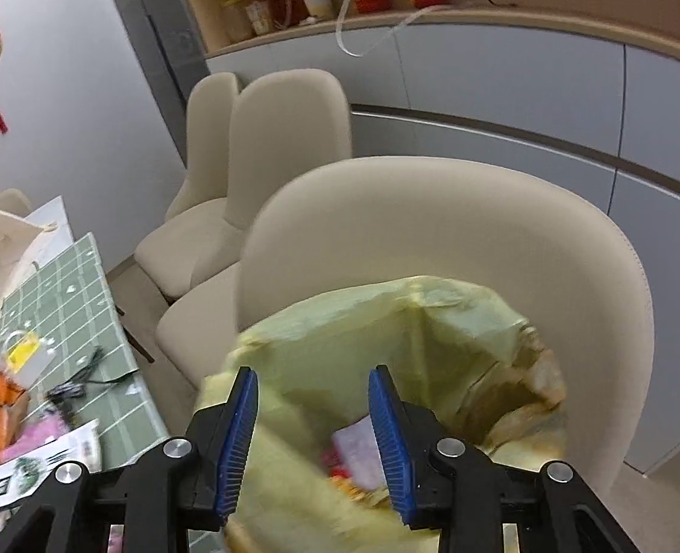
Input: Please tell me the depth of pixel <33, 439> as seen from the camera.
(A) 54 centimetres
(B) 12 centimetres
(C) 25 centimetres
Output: (C) 25 centimetres
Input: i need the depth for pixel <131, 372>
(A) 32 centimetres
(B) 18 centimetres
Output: (A) 32 centimetres
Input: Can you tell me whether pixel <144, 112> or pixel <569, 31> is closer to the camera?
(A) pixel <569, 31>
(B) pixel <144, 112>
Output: (A) pixel <569, 31>
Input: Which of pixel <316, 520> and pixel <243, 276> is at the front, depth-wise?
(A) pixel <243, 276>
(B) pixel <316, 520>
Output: (B) pixel <316, 520>
